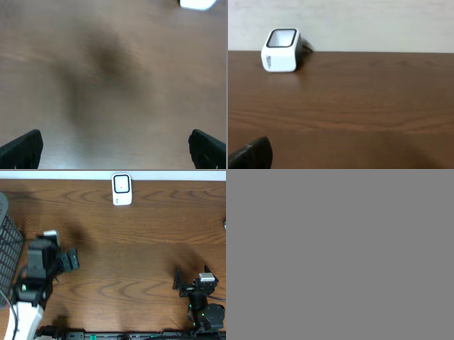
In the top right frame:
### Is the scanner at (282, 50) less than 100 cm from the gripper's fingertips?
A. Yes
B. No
A. Yes

